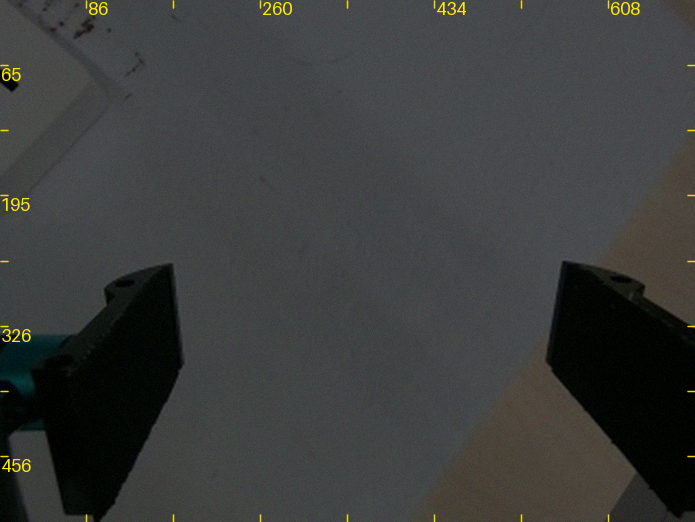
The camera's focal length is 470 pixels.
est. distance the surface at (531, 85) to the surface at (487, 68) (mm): 30
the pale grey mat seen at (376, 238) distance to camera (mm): 271
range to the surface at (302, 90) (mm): 267
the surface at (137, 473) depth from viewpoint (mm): 237
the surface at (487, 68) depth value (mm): 291
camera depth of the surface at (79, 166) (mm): 240
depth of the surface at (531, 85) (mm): 297
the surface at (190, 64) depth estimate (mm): 255
